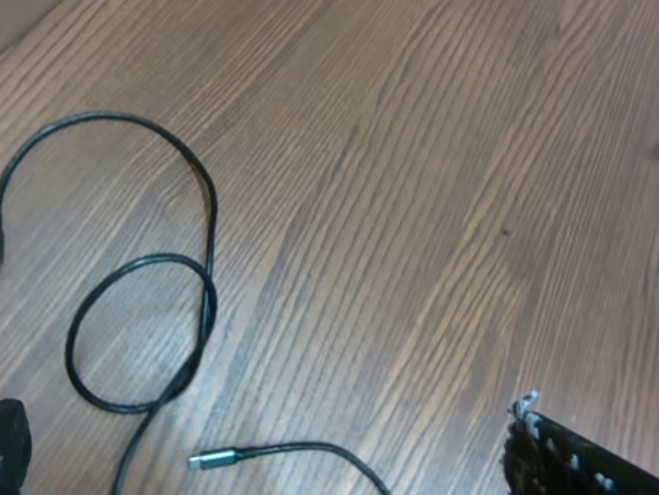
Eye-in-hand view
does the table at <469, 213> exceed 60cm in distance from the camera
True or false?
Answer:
False.
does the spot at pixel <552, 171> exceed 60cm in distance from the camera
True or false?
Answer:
False.
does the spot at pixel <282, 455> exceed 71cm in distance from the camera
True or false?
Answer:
False.
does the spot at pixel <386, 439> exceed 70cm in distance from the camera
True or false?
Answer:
False.
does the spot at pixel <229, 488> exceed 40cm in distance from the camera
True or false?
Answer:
False.
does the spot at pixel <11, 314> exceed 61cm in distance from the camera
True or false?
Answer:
False.
